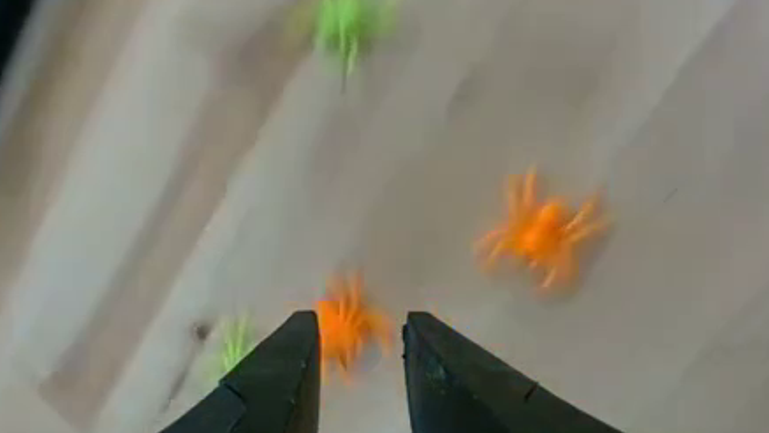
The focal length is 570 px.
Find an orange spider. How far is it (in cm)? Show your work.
Location: (352, 322)
Opposite edges: (348, 277), (356, 358)
Size in pixels = sqrt((356 - 348)^2 + (358 - 277)^2) = 81 px
Actual size ≈ 2.5 cm
Distance from the camera = focal length * actual size / size in pixels = 570 * 2.5 / 81 = 17.6 cm
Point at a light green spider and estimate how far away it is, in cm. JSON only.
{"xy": [238, 326], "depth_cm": 18.4}
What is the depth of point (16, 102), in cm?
20.1
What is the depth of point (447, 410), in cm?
8.2
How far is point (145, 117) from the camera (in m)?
0.186
